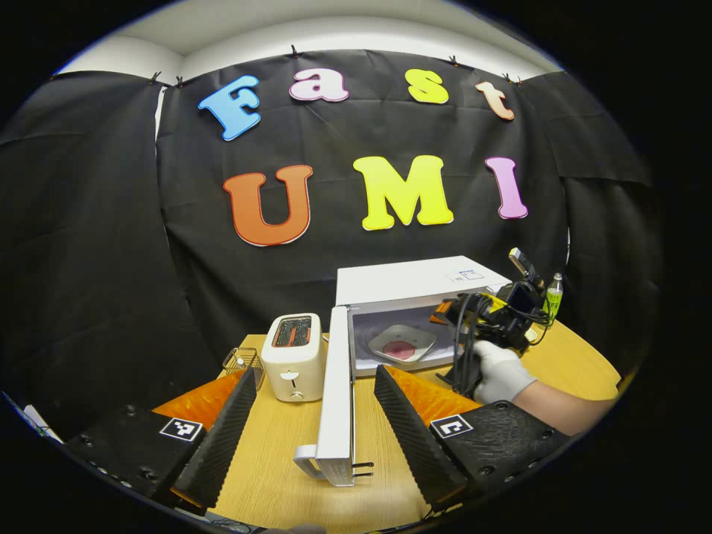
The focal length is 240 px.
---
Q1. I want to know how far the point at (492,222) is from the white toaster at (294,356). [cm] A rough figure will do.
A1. 86 centimetres.

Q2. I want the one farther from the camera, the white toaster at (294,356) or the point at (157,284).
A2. The point at (157,284).

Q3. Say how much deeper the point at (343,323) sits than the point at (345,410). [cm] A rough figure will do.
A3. 18 centimetres.

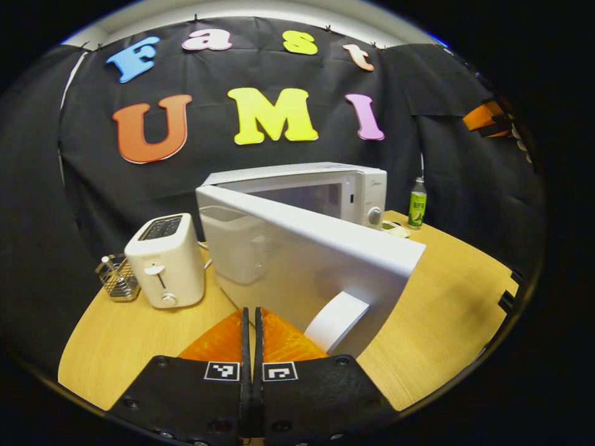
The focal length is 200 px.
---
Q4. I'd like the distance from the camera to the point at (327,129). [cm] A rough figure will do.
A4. 75 centimetres.

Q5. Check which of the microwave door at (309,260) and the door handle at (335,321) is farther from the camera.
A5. The microwave door.

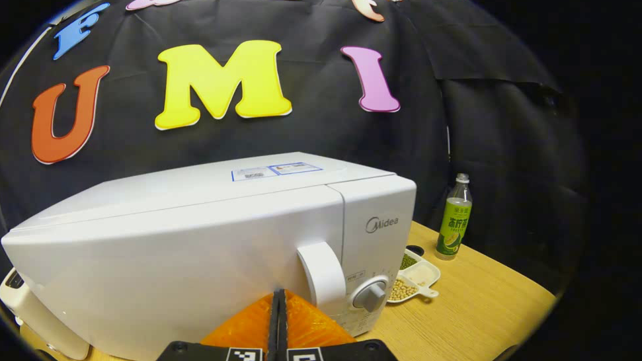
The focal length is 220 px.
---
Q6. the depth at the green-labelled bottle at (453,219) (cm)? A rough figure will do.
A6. 36 centimetres.

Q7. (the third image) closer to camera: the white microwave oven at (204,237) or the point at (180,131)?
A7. The white microwave oven at (204,237).

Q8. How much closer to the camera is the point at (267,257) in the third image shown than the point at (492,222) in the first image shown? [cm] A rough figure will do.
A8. 69 centimetres.

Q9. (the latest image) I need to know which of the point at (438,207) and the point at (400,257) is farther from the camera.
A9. The point at (438,207).

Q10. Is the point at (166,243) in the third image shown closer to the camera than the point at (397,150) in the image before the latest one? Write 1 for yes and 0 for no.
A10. 1

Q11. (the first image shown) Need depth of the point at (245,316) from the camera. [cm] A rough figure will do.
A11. 77 centimetres.

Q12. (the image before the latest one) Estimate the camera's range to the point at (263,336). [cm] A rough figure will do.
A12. 10 centimetres.

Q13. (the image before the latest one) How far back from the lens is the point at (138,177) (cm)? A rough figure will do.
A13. 49 centimetres.

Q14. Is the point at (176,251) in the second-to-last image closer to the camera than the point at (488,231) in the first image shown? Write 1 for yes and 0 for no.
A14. 1

